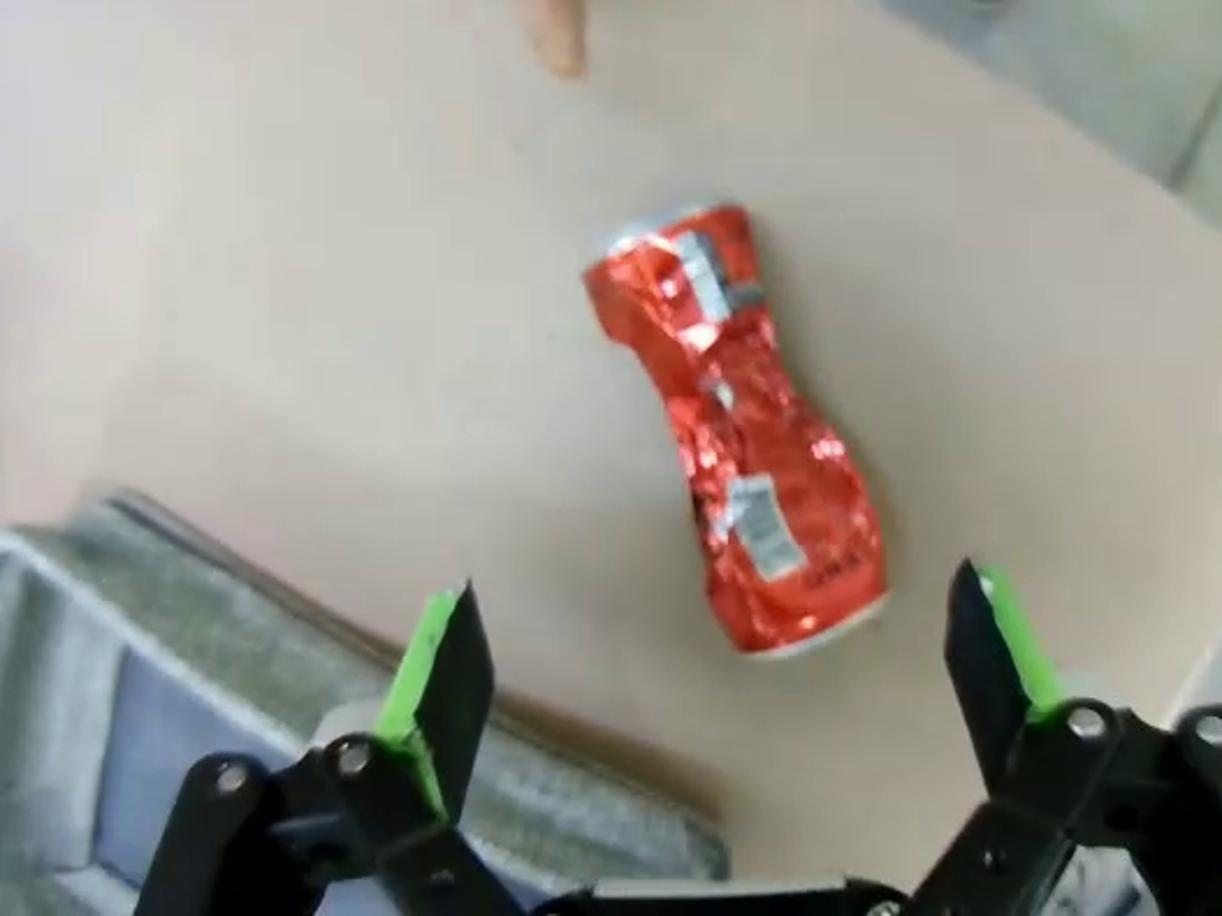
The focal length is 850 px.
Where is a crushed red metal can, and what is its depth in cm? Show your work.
Pixel: (740, 460)
Opposite edges: (662, 226), (824, 636)
Size in the image = √((824 - 662)² + (636 - 226)²) = 441 px
Real size ≈ 11.7 cm
Distance from the camera = focal length · real size / size in the image = 850 · 11.7 / 441 = 22.6 cm
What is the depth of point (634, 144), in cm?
26.3
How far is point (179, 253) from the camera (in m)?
0.267
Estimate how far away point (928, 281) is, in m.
0.263
